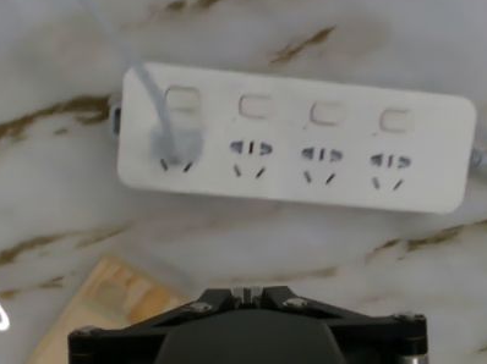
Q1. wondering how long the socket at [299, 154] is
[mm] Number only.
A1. 208

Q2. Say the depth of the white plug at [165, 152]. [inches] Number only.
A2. 12.5

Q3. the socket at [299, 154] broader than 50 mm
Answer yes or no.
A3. Yes

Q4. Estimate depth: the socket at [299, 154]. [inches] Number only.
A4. 12.8

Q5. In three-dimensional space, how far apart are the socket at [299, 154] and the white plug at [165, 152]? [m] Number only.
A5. 0.078

